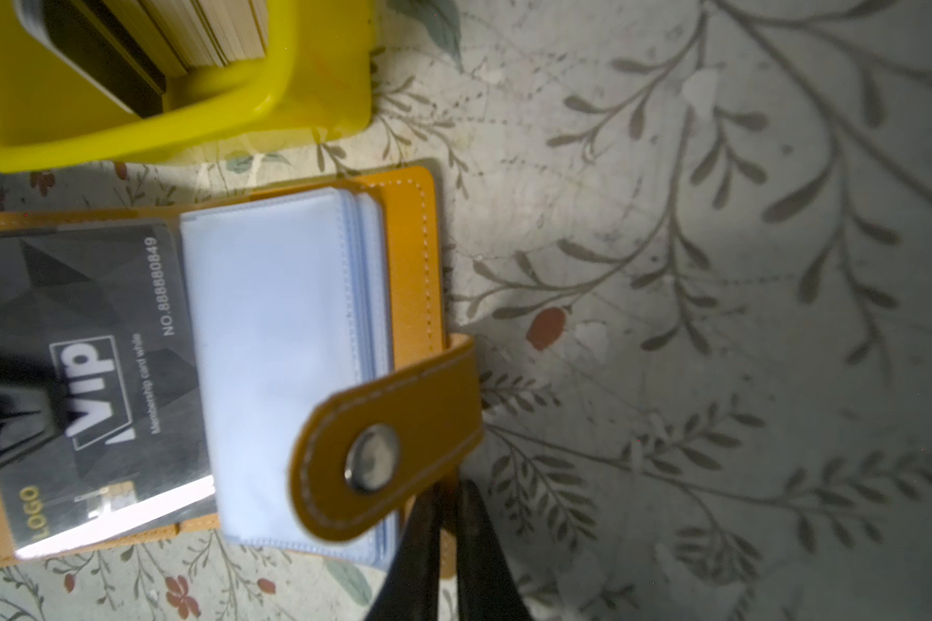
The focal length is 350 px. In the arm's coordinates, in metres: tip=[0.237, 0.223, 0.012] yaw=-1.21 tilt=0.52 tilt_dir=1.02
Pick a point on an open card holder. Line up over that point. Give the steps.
Open card holder: pixel (414, 255)
Where the gripper would land: (447, 500)
Offset right in the image ≈ -0.007 m
Offset up in the image ≈ 0.061 m
Image right, in the arm's axes = (cos(yaw), sin(yaw)) = (cos(-1.21), sin(-1.21)) = (0.353, -0.936)
Image up, in the arm's axes = (-sin(yaw), cos(yaw)) = (0.936, 0.353)
Move = offset right × image right + offset up × image up = -0.007 × (0.353, -0.936) + 0.061 × (0.936, 0.353) = (0.055, 0.028) m
Goal = tip + move = (0.237, 0.223) + (0.055, 0.028) = (0.292, 0.251) m
Distance to move = √(0.055² + 0.028²) = 0.062 m
Lined up before the move (within 0.02 m)? 0.062 ≥ 0.02, so no
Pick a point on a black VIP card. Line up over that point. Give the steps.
Black VIP card: pixel (101, 331)
Where the gripper would land: (447, 500)
Offset right in the image ≈ -0.095 m
Offset up in the image ≈ 0.042 m
Image right, in the arm's axes = (cos(yaw), sin(yaw)) = (cos(-1.21), sin(-1.21)) = (0.353, -0.936)
Image up, in the arm's axes = (-sin(yaw), cos(yaw)) = (0.936, 0.353)
Move = offset right × image right + offset up × image up = -0.095 × (0.353, -0.936) + 0.042 × (0.936, 0.353) = (0.006, 0.104) m
Goal = tip + move = (0.237, 0.223) + (0.006, 0.104) = (0.243, 0.327) m
Distance to move = √(0.006² + 0.104²) = 0.104 m
Lined up before the move (within 0.02 m)? 0.104 ≥ 0.02, so no
